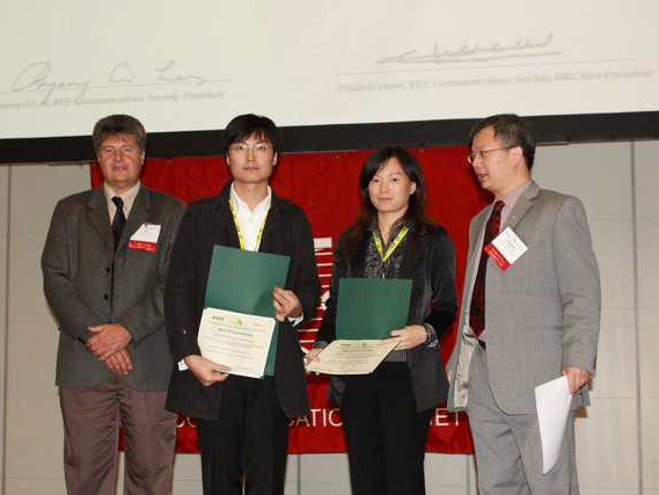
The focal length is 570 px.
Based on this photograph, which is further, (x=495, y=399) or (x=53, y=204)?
(x=53, y=204)

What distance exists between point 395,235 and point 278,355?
67 cm

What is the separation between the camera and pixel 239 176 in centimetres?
221

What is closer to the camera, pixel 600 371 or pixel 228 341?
pixel 228 341

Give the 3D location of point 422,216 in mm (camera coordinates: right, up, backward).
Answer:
(374, 126, -2324)

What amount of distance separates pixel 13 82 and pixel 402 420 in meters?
3.13

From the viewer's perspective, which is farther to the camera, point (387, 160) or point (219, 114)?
point (219, 114)

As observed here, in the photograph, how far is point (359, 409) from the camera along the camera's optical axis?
2103 mm

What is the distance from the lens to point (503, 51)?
126 inches

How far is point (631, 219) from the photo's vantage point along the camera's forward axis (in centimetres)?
340

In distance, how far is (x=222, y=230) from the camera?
85.5 inches

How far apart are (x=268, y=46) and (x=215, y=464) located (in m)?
2.38

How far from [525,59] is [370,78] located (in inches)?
33.9

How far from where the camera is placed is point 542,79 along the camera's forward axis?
3194mm

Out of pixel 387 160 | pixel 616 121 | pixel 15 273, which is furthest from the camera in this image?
pixel 15 273

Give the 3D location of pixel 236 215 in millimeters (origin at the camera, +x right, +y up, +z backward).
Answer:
(-360, 126, -2220)

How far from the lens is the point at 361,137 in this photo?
333 cm

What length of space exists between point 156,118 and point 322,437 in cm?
215

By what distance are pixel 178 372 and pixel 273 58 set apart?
2.05 meters

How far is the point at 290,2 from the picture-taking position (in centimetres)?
338

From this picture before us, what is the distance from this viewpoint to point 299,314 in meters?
2.11

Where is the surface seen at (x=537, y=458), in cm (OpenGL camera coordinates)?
(70, -71, -195)

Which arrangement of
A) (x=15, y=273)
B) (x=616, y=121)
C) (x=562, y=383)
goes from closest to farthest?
(x=562, y=383), (x=616, y=121), (x=15, y=273)
